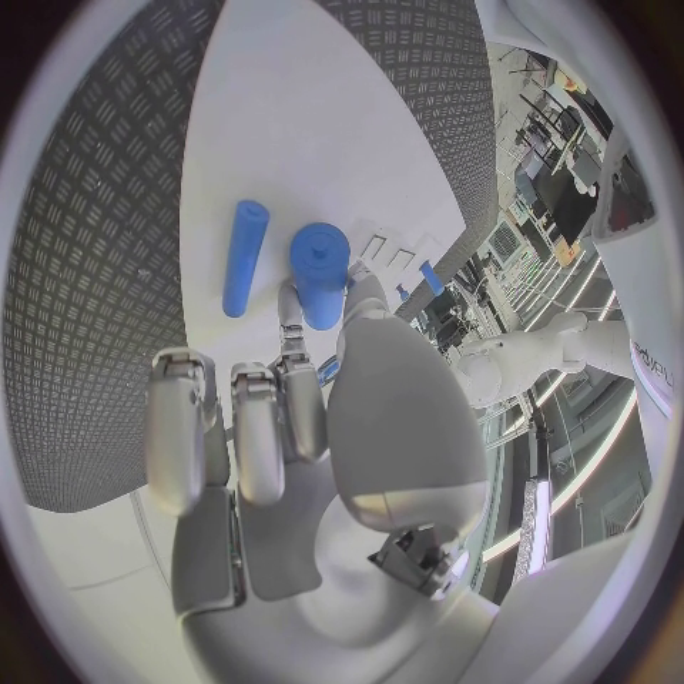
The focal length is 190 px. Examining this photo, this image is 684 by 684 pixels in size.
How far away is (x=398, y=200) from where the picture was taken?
12.8cm

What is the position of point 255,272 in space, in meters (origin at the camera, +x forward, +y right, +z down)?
(0.105, -0.047, -0.033)

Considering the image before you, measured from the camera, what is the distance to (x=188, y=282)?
0.08 meters

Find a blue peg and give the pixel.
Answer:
(319, 275)

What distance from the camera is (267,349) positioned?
180mm

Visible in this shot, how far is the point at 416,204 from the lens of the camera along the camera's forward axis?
14.5 centimetres

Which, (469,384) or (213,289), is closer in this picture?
(213,289)

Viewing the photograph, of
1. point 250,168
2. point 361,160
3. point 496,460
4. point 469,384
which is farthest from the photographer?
point 496,460

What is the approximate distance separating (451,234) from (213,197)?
31.4 cm

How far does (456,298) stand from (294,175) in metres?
1.88

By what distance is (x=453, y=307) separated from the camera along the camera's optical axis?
5.185 ft

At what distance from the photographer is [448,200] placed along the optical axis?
17.1 centimetres

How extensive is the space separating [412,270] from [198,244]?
0.25 meters

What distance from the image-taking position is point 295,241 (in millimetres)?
100

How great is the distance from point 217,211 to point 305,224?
0.161ft

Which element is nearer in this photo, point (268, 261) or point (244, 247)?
point (244, 247)

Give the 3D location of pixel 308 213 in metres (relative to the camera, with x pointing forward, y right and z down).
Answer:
(0.096, -0.015, -0.057)

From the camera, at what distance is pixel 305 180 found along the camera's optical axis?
0.08m
